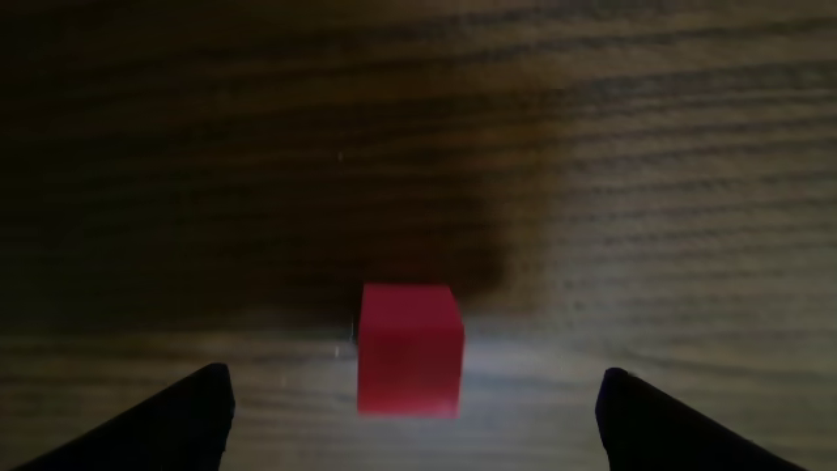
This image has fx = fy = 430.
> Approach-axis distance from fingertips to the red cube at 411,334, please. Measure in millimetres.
9 millimetres
